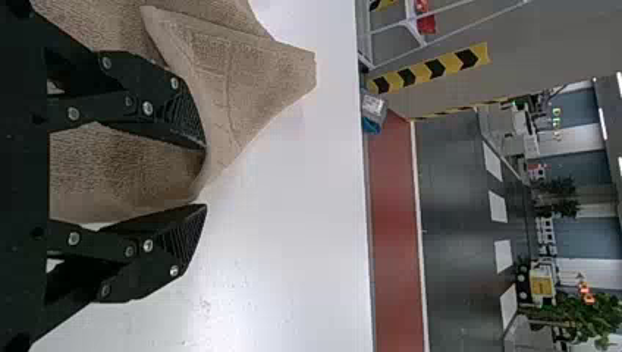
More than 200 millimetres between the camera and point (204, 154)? yes
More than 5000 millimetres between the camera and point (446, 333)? no
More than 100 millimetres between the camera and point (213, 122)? yes
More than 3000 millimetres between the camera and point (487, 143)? yes
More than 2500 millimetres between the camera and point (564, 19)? no
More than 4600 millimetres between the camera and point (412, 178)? no
